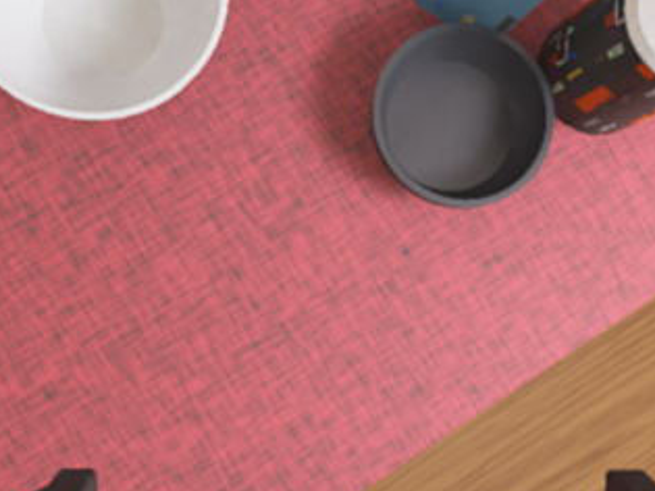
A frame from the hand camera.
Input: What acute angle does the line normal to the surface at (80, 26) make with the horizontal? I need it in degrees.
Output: 90
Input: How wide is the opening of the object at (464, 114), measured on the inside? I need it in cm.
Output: 9.5
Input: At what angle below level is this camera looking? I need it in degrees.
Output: 80
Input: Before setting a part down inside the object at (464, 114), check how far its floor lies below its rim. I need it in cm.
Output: 2.7
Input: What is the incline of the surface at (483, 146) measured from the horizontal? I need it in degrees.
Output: 0
